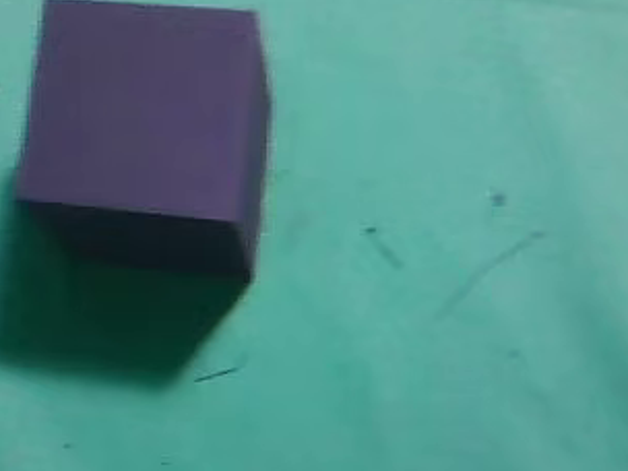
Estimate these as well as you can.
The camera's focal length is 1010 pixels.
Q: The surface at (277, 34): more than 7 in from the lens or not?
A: yes
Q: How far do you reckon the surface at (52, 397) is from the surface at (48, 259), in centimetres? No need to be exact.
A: 4 cm or so.
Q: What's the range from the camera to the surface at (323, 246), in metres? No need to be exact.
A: The surface at (323, 246) sits about 0.31 m away.
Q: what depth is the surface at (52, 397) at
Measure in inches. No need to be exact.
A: I'd estimate 12 in.
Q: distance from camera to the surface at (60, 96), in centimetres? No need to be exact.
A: I'd estimate 26 cm.
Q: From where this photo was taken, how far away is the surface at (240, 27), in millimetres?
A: I'd estimate 266 mm.
